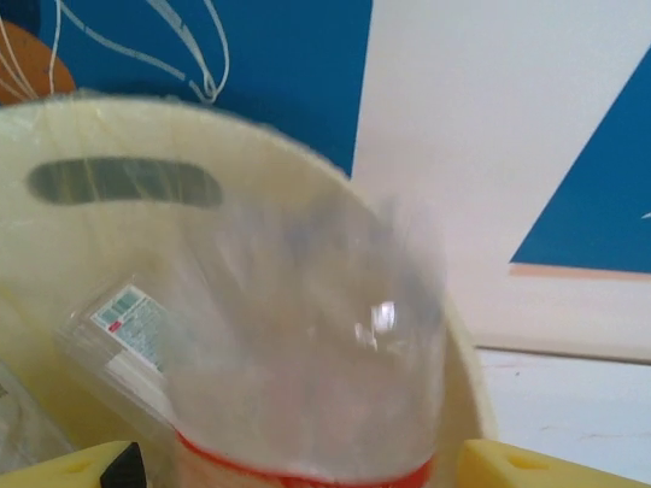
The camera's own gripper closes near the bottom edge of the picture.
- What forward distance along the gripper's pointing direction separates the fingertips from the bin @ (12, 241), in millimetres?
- Estimated 145 millimetres.
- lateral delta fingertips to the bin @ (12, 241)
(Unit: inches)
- Best guess: 5.4 inches to the left.
